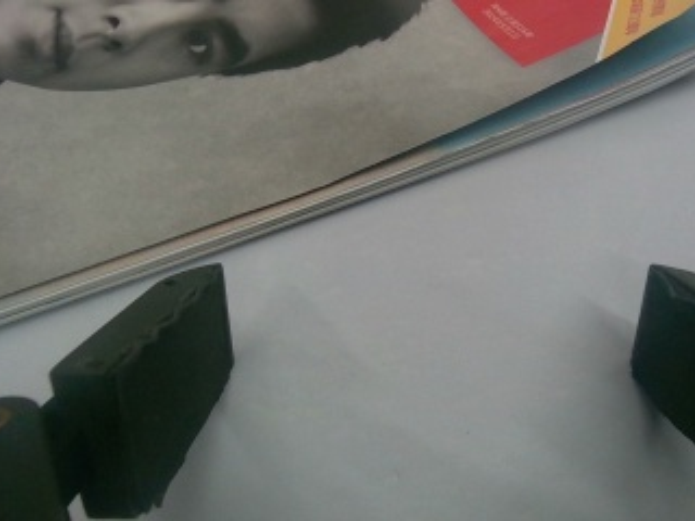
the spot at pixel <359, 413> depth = 0.10 m.
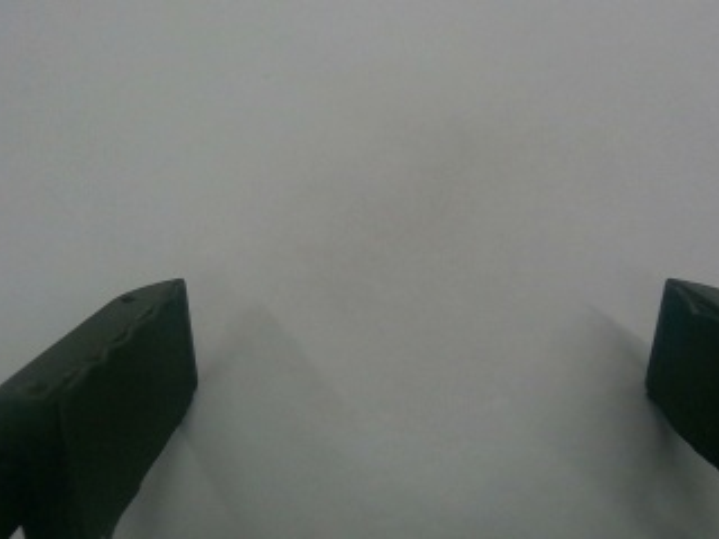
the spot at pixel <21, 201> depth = 0.12 m.
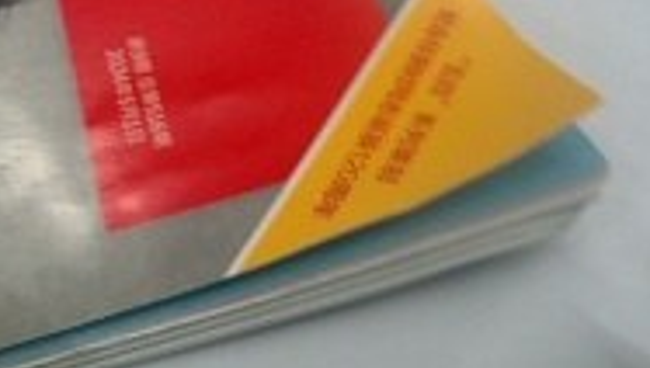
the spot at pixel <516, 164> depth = 0.12 m.
